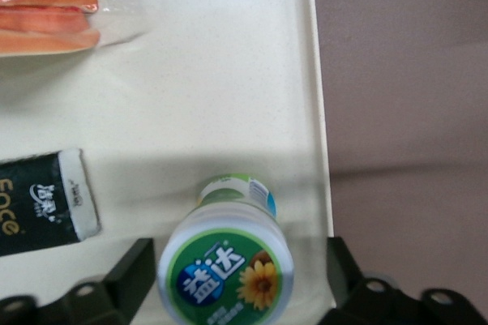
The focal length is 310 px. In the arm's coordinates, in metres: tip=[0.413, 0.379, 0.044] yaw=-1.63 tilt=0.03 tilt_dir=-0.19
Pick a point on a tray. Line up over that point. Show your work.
Tray: pixel (211, 93)
Where the gripper would land: (243, 242)
Error right in the picture ≈ -0.020 m
Error up in the picture ≈ 0.075 m
Picture right, in the arm's axes = (cos(yaw), sin(yaw)) = (cos(-1.63), sin(-1.63)) = (-0.059, -0.998)
Picture up, in the arm's axes = (-sin(yaw), cos(yaw)) = (0.998, -0.059)
Move = error right × picture right + error up × picture up = -0.020 × (-0.059, -0.998) + 0.075 × (0.998, -0.059) = (0.076, 0.016) m
Target = tip + move = (0.413, 0.379) + (0.076, 0.016) = (0.489, 0.395) m
Length of the move = √(0.076² + 0.016²) = 0.078 m
Already lined up (within 0.02 m)? 0.078 ≥ 0.02, so no
